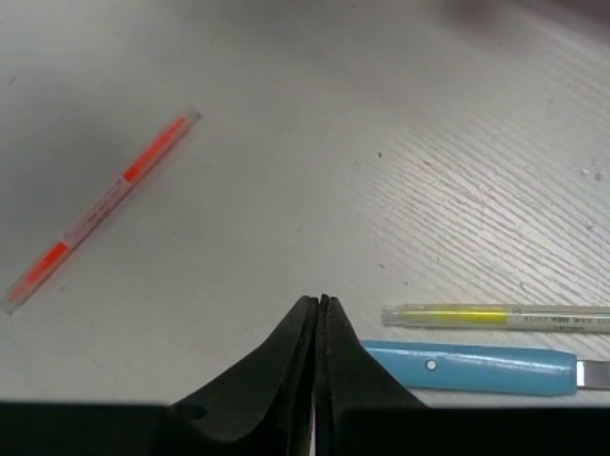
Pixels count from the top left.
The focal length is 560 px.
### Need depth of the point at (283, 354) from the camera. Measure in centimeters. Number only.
10.0

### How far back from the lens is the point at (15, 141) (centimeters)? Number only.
35.0

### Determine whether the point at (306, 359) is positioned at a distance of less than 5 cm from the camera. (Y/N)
N

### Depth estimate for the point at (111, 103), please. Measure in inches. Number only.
13.1

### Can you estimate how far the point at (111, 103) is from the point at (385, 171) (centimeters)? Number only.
16.9

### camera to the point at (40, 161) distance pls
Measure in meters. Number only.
0.339

